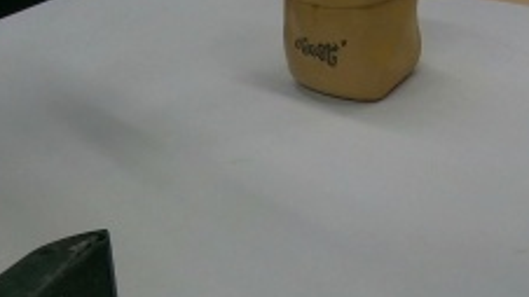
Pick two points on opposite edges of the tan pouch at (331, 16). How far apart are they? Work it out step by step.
Real size ≈ 7.5 cm
Endpoints: (284, 16), (415, 16)
Size in pixels = 415 − 284 = 131 px
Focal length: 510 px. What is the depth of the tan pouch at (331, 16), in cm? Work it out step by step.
Depth = focal length × real size / size in pixels = 510 × 7.5 / 131 = 29.2 cm
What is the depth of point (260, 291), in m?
0.21
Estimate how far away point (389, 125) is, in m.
0.28
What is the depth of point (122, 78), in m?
0.39
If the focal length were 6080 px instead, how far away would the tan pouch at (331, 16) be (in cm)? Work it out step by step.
Depth = focal length × real size / size in pixels = 6080 × 7.5 / 131 = 348.1 cm
